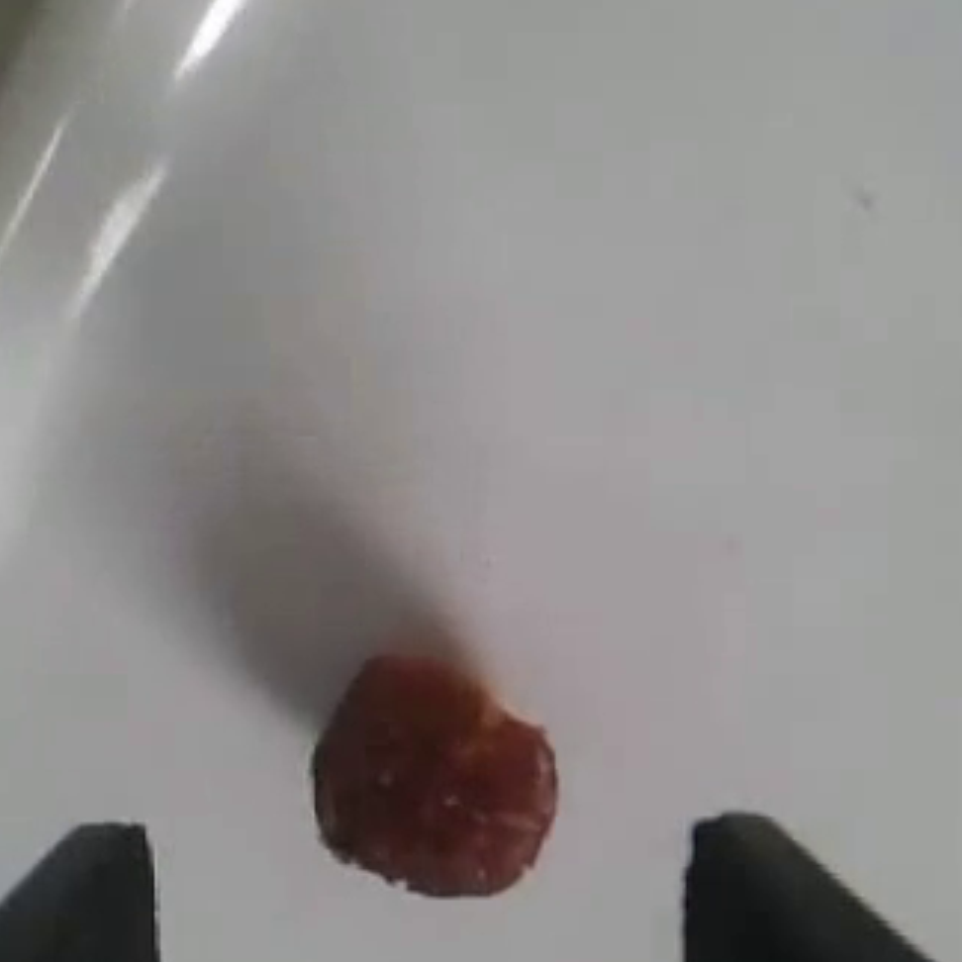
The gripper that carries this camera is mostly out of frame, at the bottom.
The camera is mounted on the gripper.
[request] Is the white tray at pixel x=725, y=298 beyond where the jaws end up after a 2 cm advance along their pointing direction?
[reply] yep
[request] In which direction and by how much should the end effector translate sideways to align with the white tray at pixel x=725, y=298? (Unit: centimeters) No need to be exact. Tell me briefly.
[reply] Just about 3 cm to the right.
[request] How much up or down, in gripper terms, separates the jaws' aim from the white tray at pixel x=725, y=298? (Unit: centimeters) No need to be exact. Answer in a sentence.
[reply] Offset is 4 cm up.
